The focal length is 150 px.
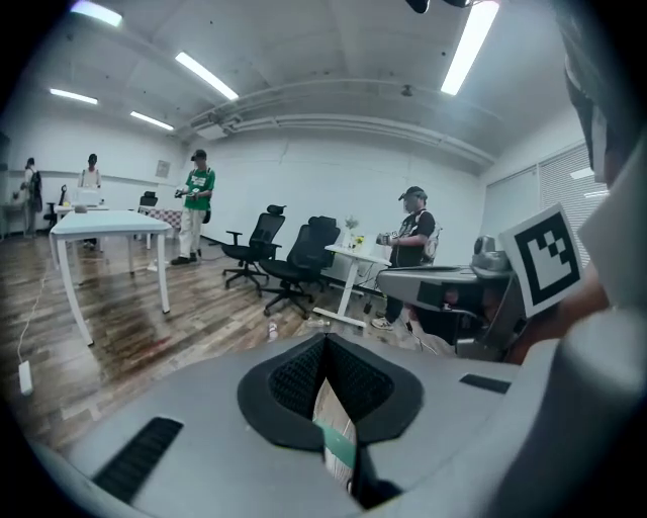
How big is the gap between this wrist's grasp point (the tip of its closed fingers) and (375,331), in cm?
168.7

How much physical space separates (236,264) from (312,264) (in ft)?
5.635

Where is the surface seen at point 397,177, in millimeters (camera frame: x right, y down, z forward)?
(1246, -1370, 2276)

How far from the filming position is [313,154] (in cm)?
264.6

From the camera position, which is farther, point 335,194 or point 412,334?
point 335,194

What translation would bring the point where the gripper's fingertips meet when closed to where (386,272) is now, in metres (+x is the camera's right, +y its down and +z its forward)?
(0.063, -0.037, 0.057)

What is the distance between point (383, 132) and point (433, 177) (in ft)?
3.652

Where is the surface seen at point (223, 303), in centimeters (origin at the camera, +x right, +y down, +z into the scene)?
(-101.7, 45.6, 136.0)

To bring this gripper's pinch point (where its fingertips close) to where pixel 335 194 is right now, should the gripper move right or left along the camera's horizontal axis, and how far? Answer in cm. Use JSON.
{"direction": "right", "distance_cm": 18.6}

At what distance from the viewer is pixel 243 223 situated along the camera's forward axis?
10.637 ft

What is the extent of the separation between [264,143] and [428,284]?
13.589ft

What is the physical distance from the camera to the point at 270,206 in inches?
86.34

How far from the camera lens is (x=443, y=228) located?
2.125 meters

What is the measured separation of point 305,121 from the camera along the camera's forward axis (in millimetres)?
2141

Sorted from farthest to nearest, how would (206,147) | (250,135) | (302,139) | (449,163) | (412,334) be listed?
(206,147) > (250,135) > (302,139) > (449,163) > (412,334)

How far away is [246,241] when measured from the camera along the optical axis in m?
3.271

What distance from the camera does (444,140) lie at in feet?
5.143

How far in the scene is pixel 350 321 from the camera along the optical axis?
152.3cm

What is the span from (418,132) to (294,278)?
8.727 ft

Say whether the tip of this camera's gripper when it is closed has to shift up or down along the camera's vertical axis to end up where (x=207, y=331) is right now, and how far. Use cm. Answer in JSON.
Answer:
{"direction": "down", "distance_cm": 50.9}

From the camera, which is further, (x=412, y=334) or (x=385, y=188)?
(x=385, y=188)

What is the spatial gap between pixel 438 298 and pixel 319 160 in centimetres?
315.4

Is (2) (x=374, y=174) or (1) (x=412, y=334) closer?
(1) (x=412, y=334)

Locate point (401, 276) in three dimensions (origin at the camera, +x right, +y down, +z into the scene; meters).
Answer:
(0.081, 0.019, 0.150)

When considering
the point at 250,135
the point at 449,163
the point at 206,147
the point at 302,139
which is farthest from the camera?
the point at 206,147

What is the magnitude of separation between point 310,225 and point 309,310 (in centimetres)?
106.3

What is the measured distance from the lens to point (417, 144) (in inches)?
82.53
